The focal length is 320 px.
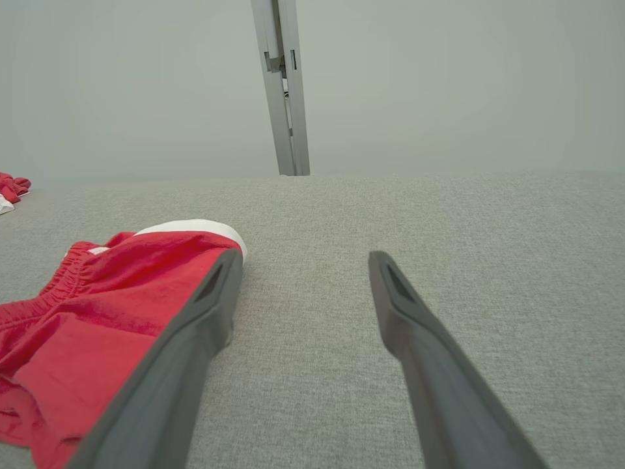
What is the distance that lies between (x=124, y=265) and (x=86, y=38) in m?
0.690

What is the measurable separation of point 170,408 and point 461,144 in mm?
749

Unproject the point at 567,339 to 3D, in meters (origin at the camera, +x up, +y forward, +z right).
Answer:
(-0.065, 0.203, 0.158)

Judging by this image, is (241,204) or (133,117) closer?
(241,204)

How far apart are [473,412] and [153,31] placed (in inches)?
31.26

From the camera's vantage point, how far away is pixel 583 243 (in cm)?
27.7

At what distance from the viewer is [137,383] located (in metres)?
0.060

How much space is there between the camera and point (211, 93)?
0.678 metres

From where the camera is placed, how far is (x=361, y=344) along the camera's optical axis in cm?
20.9

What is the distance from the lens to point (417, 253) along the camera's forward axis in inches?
10.88

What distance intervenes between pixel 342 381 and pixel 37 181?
3.474 ft

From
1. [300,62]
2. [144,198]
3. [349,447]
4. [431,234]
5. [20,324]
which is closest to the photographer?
[349,447]

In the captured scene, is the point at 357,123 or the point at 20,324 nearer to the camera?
the point at 20,324

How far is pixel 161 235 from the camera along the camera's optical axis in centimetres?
22.7

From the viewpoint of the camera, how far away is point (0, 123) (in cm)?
75.8

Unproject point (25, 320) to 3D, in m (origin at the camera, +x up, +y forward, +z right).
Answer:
(-0.054, 0.188, -0.182)

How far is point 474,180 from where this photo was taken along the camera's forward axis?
397 millimetres

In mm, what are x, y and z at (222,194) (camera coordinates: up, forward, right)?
(52, 406, -116)

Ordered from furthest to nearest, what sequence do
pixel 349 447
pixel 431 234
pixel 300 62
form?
pixel 300 62 → pixel 431 234 → pixel 349 447

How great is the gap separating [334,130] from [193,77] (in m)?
0.324

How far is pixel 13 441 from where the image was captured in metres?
0.171

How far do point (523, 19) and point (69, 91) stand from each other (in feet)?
3.100
